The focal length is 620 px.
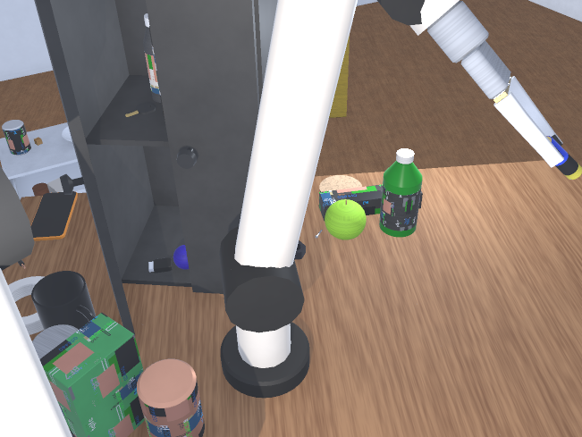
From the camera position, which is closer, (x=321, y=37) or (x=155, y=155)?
(x=321, y=37)

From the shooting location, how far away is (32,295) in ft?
3.015

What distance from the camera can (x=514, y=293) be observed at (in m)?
1.036

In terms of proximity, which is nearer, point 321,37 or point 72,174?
point 321,37

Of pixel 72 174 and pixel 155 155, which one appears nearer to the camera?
pixel 155 155

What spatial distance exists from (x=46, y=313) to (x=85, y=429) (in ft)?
0.707

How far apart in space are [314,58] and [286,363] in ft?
1.505

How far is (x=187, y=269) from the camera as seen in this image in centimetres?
107.5

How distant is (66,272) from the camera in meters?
0.957

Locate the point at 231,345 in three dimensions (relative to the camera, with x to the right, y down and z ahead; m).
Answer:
(-0.086, 0.186, 0.915)

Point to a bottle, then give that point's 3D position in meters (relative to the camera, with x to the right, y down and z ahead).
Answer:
(400, 196), at (0.192, -0.039, 1.096)

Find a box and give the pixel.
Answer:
(97, 384)

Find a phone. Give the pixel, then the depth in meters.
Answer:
(53, 215), 1.212 meters

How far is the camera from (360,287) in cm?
105.4

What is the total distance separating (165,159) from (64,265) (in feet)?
0.865

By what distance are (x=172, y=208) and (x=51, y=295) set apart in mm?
320

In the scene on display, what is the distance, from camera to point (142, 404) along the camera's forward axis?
2.507 feet

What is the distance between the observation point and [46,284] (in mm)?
955

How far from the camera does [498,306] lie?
101.5cm

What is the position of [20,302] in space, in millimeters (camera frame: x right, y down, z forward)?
(-454, 141, 1040)

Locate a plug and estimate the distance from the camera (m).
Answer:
[160, 265], 1.073 m
